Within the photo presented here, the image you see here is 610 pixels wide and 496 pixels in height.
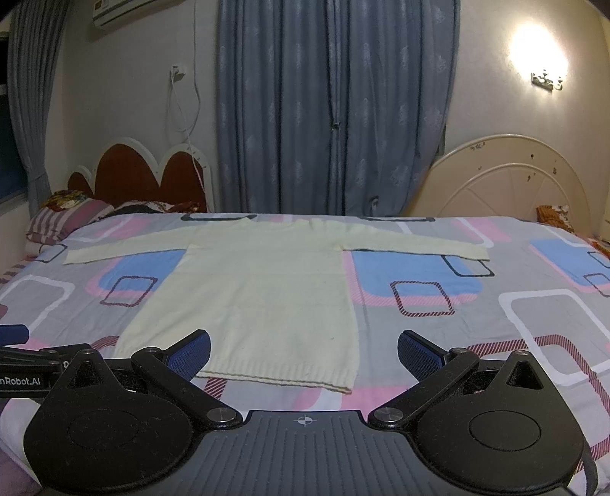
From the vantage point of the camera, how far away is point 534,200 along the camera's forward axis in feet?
4.864

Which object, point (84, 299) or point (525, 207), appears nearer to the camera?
point (84, 299)

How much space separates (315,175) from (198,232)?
1034mm

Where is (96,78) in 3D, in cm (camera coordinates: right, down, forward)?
(-157.2, -140.6, 133.7)

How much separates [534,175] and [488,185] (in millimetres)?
422

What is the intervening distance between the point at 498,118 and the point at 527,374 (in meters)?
1.963

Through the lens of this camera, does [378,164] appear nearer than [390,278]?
No

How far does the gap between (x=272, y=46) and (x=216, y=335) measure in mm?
1555

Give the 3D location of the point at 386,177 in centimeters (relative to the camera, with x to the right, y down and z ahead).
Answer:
(45.5, -48.9, 148.8)

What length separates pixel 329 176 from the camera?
5.207 feet

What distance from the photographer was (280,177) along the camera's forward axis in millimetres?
1591

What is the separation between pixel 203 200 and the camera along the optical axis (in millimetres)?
1693

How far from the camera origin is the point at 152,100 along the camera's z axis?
145.3cm

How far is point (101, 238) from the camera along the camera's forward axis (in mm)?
709

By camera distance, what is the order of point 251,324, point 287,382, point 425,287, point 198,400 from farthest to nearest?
point 425,287
point 251,324
point 287,382
point 198,400

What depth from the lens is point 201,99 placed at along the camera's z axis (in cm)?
147.6

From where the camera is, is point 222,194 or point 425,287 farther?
point 222,194

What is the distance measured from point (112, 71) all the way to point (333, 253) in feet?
6.966

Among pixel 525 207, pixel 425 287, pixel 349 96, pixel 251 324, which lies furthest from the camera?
pixel 525 207

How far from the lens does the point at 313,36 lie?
3.966 feet

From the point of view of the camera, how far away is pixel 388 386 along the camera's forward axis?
30.7 centimetres

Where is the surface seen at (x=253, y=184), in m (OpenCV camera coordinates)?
(-0.300, -0.471, 1.588)

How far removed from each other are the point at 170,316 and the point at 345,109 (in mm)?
1441
